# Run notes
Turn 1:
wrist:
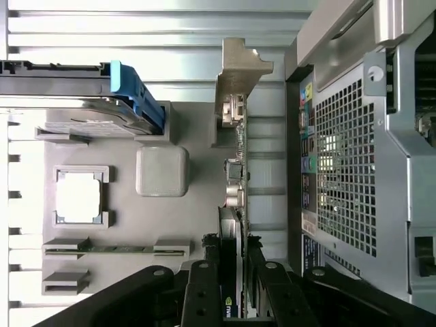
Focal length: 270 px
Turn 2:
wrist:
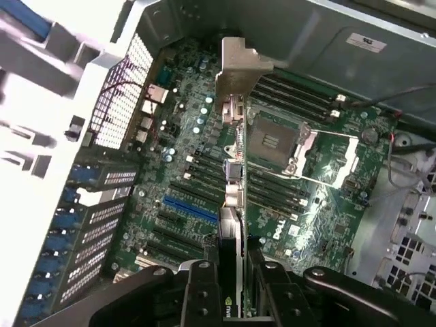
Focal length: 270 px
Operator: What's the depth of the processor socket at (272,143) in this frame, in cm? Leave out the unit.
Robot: 34.0
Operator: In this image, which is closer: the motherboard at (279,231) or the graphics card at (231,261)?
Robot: graphics card
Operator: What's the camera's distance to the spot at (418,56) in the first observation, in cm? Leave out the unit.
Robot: 27.8
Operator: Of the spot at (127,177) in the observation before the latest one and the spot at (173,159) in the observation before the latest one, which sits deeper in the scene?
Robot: spot at (127,177) in the observation before the latest one
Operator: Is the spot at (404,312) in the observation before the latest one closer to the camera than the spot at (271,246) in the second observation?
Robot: yep
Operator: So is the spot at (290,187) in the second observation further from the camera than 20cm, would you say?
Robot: yep
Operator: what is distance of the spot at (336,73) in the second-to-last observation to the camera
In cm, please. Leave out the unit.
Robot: 21.4
